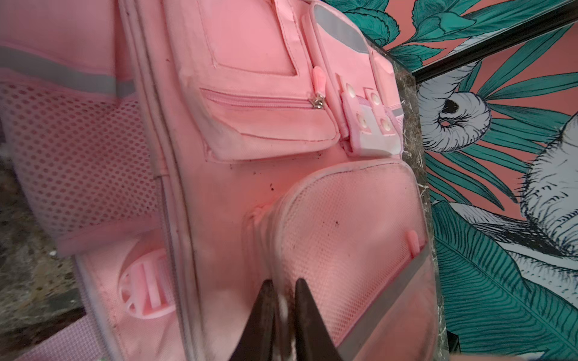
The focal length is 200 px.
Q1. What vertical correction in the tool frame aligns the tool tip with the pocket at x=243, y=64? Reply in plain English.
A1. The gripper should go 88 mm up.

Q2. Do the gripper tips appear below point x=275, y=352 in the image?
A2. No.

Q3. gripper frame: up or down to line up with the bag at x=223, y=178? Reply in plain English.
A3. Shift up.

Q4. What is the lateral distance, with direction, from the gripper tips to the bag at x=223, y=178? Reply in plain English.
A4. Roughly 29 mm left for the bag at x=223, y=178.

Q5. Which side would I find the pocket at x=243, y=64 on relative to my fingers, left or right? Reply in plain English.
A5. The answer is left.

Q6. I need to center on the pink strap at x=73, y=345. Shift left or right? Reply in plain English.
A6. I'd say left.

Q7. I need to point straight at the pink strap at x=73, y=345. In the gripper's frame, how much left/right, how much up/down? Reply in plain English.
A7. Move 123 mm left and 51 mm down.

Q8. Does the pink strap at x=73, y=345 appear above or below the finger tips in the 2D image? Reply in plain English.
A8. The pink strap at x=73, y=345 appears below the finger tips in the 2D image.

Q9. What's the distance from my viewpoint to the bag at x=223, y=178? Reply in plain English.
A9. I'd estimate 104 mm.

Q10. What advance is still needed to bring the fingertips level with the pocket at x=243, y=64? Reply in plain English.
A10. Still 84 mm.

